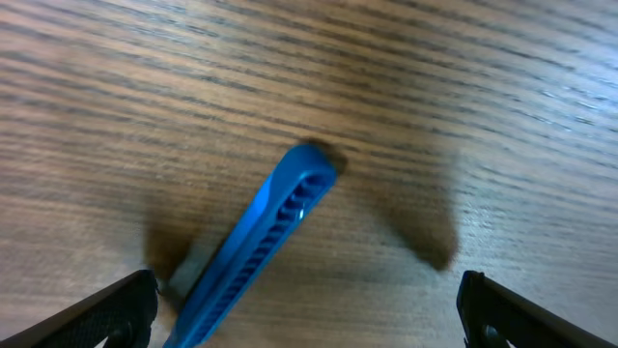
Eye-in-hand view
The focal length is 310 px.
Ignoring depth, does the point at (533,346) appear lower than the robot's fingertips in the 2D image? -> Yes
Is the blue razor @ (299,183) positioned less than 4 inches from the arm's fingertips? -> Yes
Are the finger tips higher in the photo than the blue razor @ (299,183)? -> No
